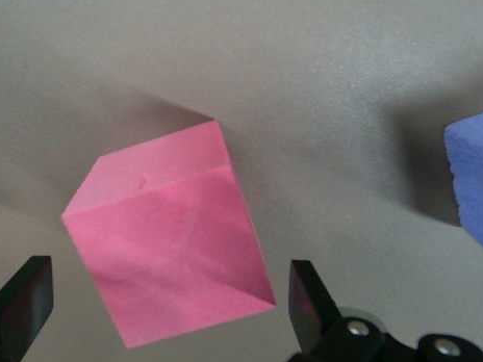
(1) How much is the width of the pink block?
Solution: Roughly 59 mm.
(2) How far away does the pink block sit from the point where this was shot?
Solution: Roughly 137 mm.
